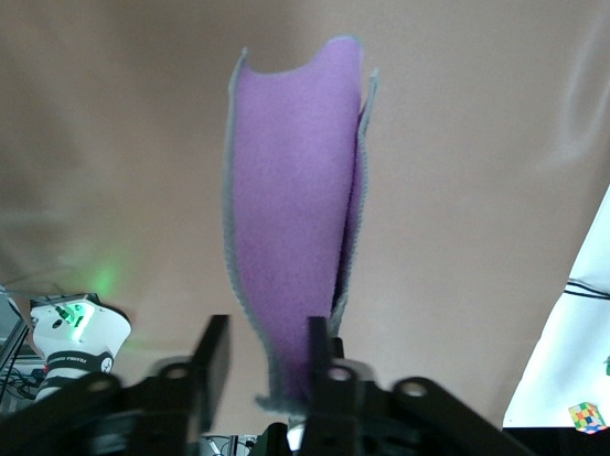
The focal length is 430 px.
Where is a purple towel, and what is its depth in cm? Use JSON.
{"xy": [296, 155], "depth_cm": 17.3}
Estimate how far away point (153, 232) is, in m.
0.782
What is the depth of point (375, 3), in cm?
52.3
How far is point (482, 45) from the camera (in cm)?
55.2
